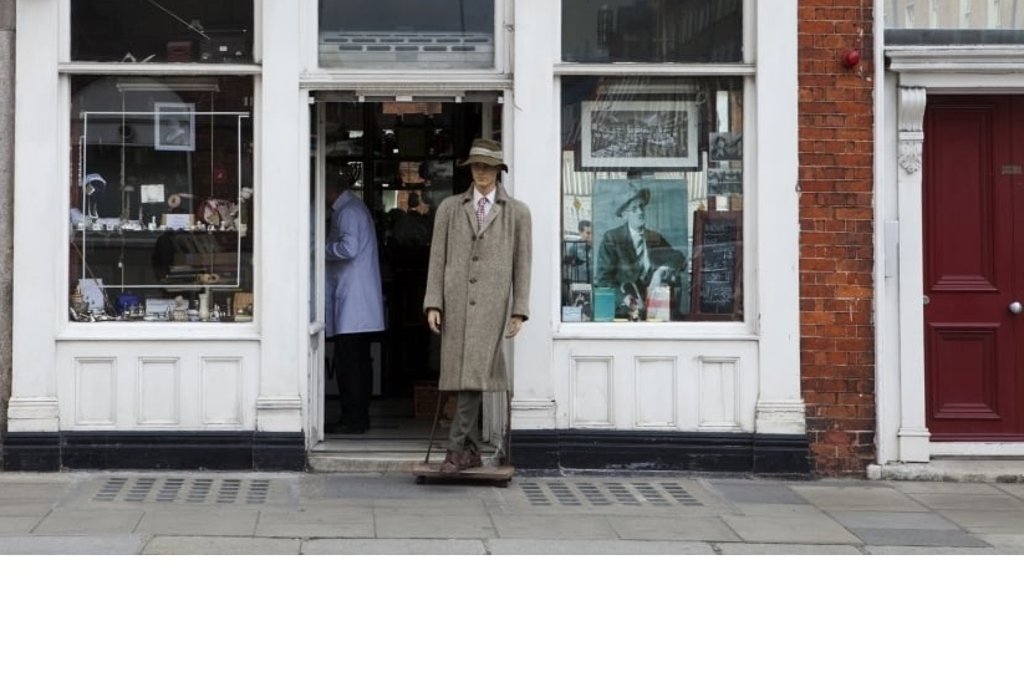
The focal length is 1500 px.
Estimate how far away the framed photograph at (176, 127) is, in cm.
1008.6
